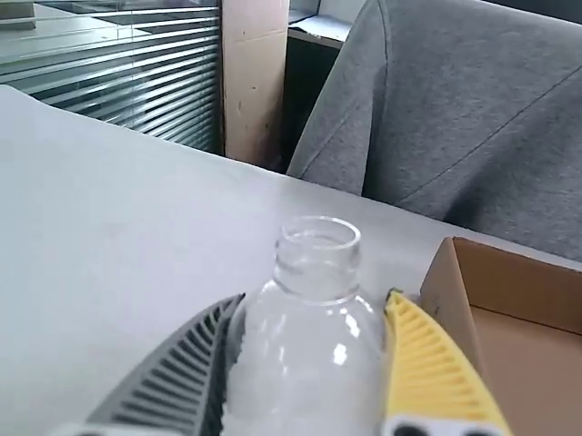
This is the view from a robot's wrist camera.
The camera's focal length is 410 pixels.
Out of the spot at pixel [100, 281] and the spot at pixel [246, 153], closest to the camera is the spot at pixel [100, 281].
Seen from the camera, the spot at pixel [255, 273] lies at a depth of 287 mm.
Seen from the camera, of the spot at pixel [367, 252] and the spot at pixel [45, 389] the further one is the spot at pixel [367, 252].
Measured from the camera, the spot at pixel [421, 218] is 394 mm away.
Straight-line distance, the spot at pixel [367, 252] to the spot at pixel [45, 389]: 231 mm.
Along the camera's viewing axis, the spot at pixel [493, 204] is 383 mm out.
